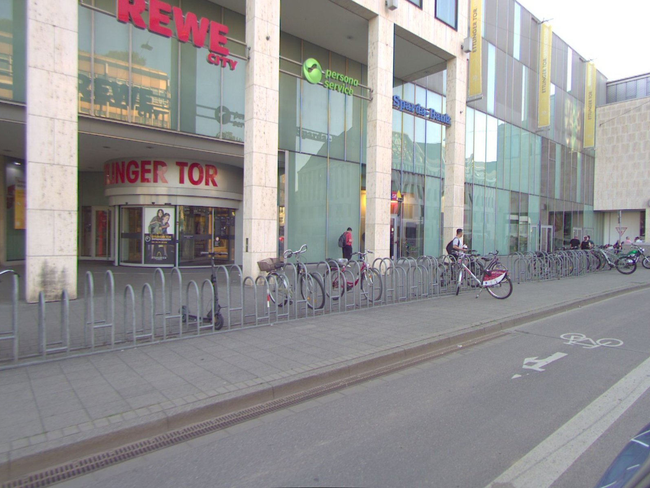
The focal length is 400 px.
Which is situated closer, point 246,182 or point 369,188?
point 246,182

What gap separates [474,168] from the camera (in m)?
25.0

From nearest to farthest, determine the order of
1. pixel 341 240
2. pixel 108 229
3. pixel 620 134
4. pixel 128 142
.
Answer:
pixel 128 142 → pixel 341 240 → pixel 108 229 → pixel 620 134

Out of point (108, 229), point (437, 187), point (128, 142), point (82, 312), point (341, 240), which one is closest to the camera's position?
point (82, 312)

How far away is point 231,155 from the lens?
50.0ft

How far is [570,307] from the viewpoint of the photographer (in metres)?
8.70

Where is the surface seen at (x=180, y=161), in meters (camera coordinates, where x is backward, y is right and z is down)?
(-15.39, -5.56, -3.05)

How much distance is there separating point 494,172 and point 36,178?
2548cm

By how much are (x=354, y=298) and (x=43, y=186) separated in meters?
6.95

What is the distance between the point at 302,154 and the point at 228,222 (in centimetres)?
424

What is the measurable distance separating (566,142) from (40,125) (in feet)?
123

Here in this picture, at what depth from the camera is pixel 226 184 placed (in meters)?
16.6

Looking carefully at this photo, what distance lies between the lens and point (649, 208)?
120 feet

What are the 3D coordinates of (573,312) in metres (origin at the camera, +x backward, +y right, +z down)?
(-8.16, 4.97, 1.31)

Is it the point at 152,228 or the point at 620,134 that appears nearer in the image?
the point at 152,228

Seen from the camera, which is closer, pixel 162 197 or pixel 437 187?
pixel 162 197

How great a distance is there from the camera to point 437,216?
892 inches

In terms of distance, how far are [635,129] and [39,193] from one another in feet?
151

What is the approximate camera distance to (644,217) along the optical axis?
39648 mm

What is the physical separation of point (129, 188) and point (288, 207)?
6.12m

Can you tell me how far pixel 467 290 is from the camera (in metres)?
10.8

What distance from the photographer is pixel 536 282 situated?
41.4 ft
